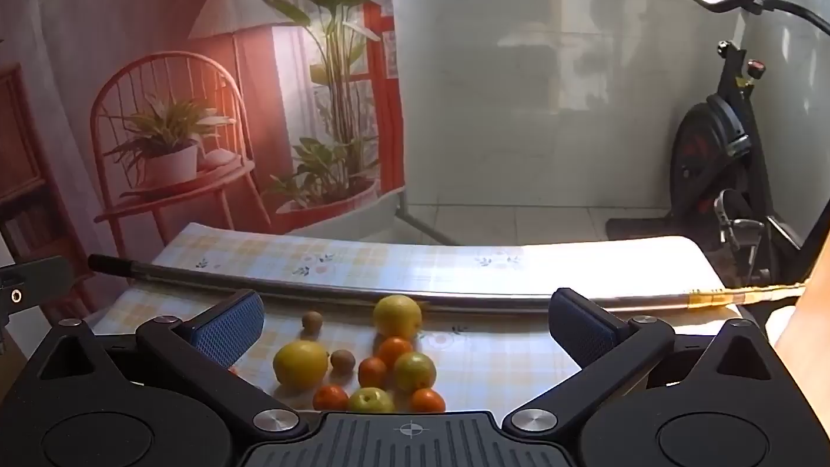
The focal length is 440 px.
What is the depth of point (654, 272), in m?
0.58
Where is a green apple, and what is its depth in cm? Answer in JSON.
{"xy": [365, 400], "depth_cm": 39.9}
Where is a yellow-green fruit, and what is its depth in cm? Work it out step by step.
Position in the image: (398, 315)
Edge pixels: (373, 313), (421, 319)
Size in the image = sqrt((421 - 373)**2 + (319 - 313)**2) = 48 px
True size ~ 5.8 cm
Distance from the camera = focal length * true size / size in the image = 440 * 5.8 / 48 = 53.2 cm
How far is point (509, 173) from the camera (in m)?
1.64
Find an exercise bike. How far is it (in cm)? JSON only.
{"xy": [718, 179], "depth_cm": 103.3}
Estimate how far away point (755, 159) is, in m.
0.87
